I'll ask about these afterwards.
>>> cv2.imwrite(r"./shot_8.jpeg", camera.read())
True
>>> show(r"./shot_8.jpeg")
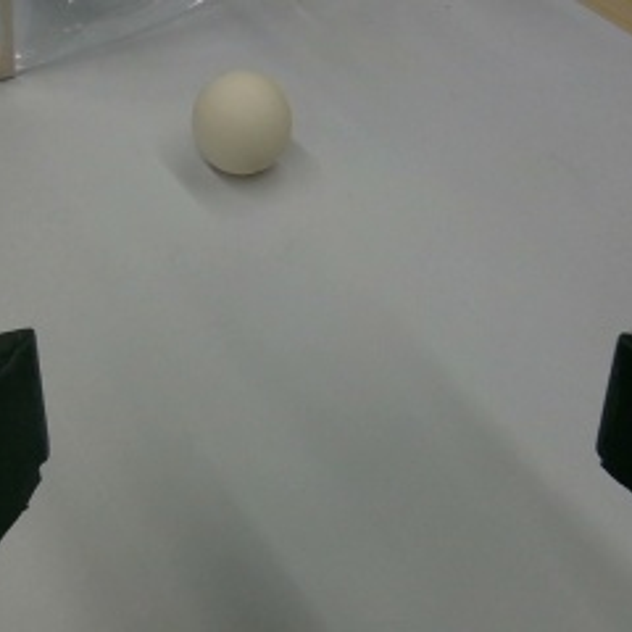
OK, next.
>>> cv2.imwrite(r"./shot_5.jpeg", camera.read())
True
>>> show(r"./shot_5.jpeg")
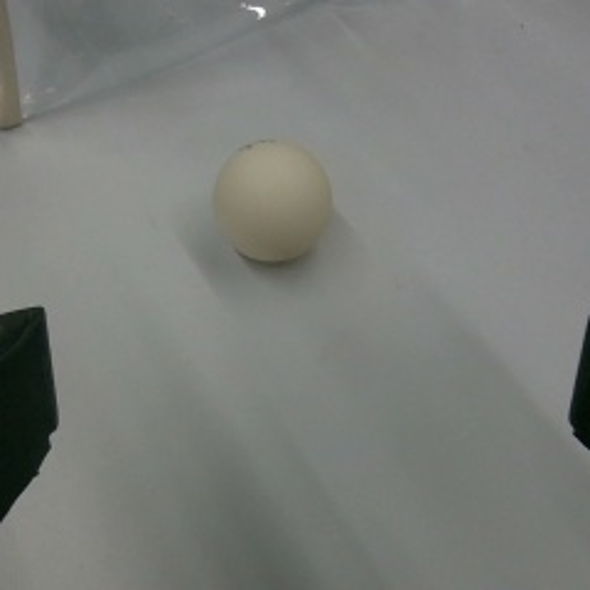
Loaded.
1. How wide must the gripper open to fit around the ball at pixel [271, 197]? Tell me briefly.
Maybe 1.5 in.
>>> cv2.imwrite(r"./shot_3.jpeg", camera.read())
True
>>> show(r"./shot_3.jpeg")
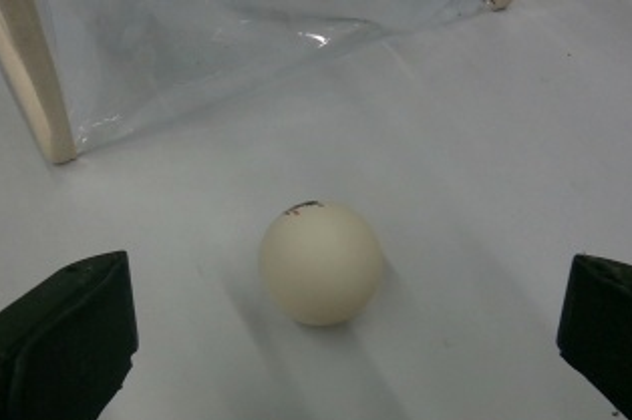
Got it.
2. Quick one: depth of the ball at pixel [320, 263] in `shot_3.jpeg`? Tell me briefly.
It's roughly 4.9 in from the lens.
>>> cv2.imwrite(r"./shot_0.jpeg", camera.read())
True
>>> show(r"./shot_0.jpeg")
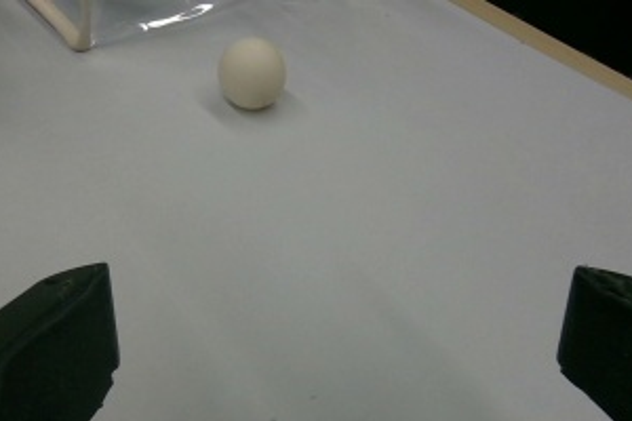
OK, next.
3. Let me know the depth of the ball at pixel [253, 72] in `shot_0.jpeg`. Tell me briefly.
Roughly 10.0 in.
